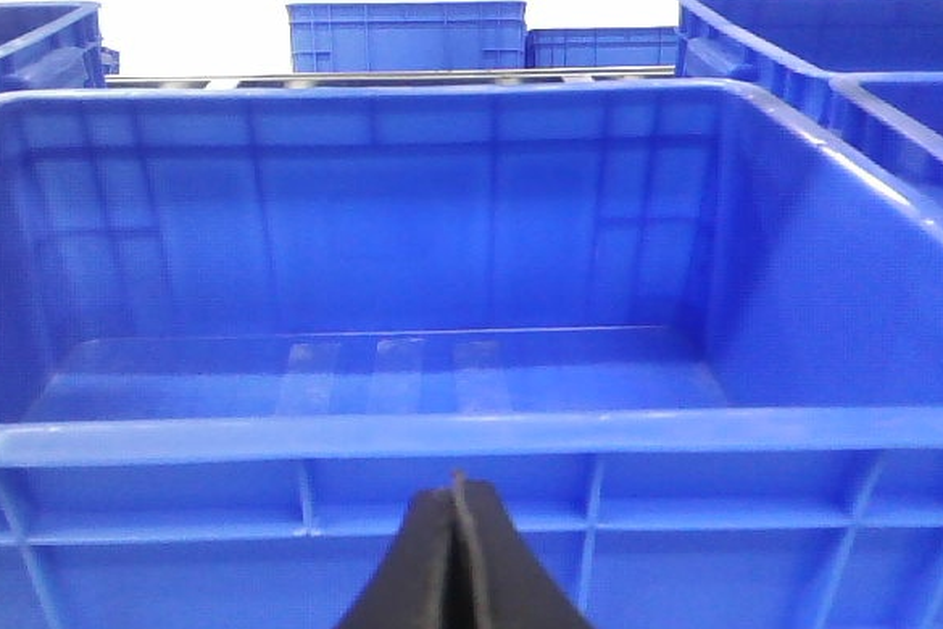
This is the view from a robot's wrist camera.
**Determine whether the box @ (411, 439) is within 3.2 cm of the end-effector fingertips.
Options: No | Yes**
No

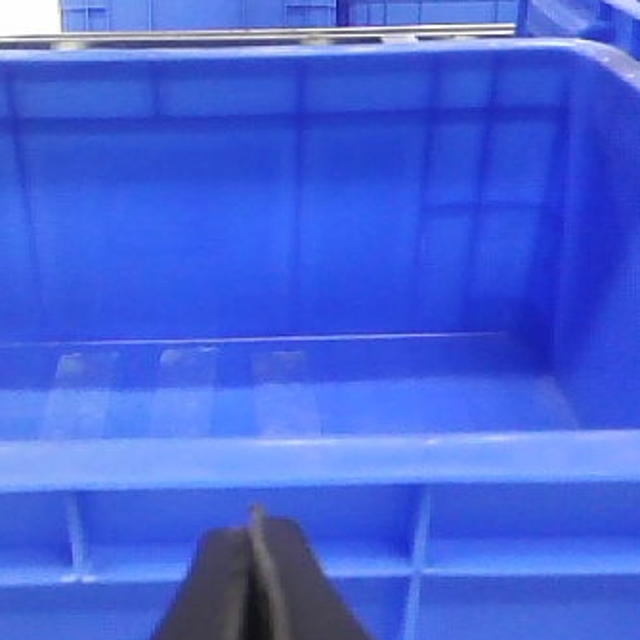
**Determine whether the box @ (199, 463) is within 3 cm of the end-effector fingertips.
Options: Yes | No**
No

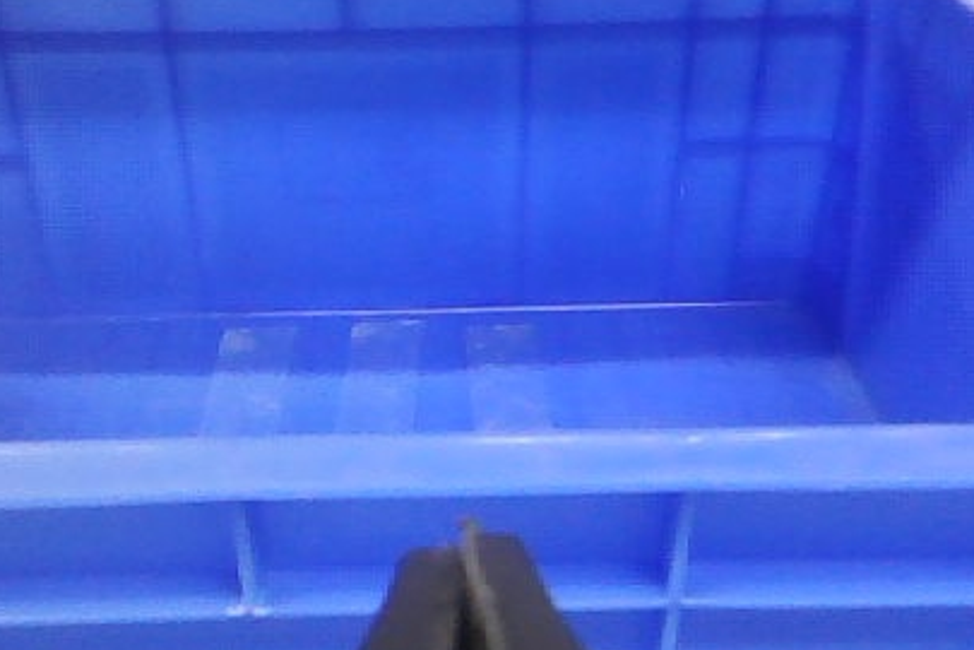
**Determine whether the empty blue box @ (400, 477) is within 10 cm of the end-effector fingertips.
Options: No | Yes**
Yes

